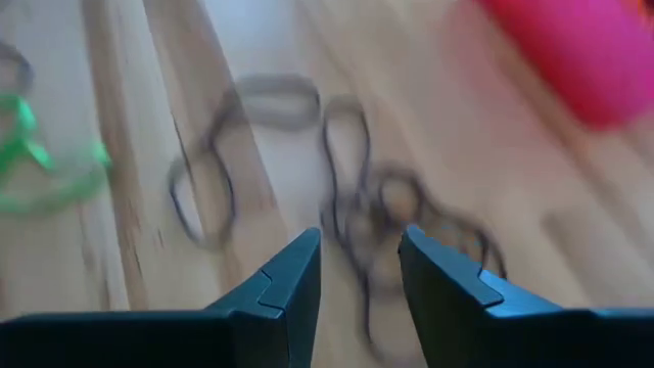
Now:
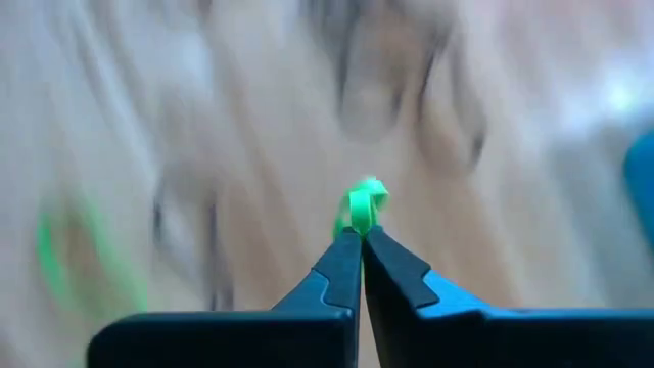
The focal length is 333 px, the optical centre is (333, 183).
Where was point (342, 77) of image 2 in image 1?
[365, 299]
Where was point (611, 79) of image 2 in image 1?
out of view
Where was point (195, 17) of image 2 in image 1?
[214, 242]
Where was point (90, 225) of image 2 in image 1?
out of view
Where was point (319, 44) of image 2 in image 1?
[338, 262]
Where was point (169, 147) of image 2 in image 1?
out of view
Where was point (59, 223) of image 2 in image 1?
out of view
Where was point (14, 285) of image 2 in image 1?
out of view
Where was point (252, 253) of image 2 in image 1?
out of view
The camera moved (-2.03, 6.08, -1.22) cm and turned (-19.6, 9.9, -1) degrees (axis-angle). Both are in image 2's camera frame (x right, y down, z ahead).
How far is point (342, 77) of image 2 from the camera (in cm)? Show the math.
Same point in image 1: (365, 299)
Lens distortion: small
Corrected for the turn = (365, 299) rotated by (19.6, -9.9, 1) degrees = (306, 180)
Parallax in y = 180 - 77 = 103 px
Pixels from centre = 180 - 183 = -3 px
Depth = (focal length * move down - pixels from centre * move ahead) / parallax = (333 * 6.08 - (-3) * (-1.22)) / 103 = (2024.64 - 3.66) / 103 = 2020.98 / 103 = 19.6 cm
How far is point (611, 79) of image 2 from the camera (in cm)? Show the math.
Same point in image 1: out of view, so can't triangulate
Depth by eye ≈ 23.4 cm
